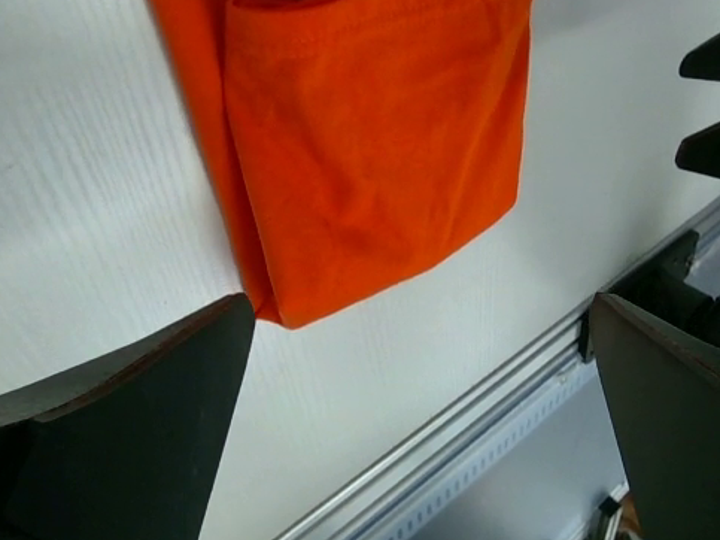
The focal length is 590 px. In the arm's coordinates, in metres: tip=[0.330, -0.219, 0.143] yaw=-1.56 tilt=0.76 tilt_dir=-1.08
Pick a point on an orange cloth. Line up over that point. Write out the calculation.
Orange cloth: pixel (343, 11)
Going straight down, the gripper lands at: (219, 155)
Gap right in the image ≈ 0.056 m
Gap up in the image ≈ 0.047 m
Image right, in the arm's axes = (cos(yaw), sin(yaw)) = (cos(-1.56), sin(-1.56)) = (0.011, -1.000)
Image up, in the arm's axes = (-sin(yaw), cos(yaw)) = (1.000, 0.011)
Move = gap right × image right + gap up × image up = 0.056 × (0.011, -1.000) + 0.047 × (1.000, 0.011) = (0.048, -0.055) m
New position = tip + move = (0.330, -0.219) + (0.048, -0.055) = (0.378, -0.274) m
Distance to move = √(0.048² + (-0.055)²) = 0.073 m
Lined up before moving (within 0.02 m)? 0.073 ≥ 0.02, so no
